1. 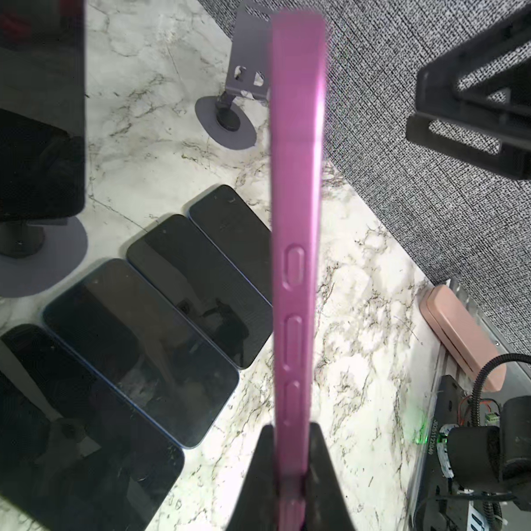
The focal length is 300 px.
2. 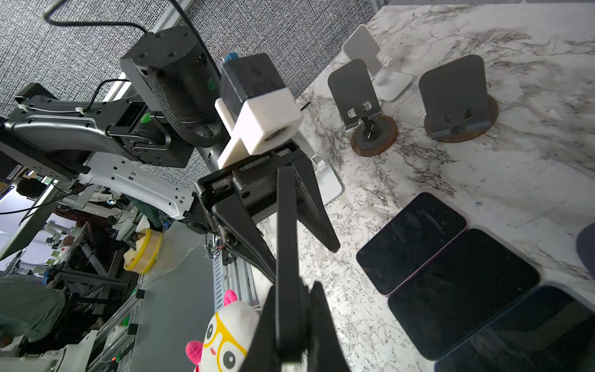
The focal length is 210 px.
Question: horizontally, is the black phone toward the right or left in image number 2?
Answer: right

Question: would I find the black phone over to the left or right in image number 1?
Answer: left

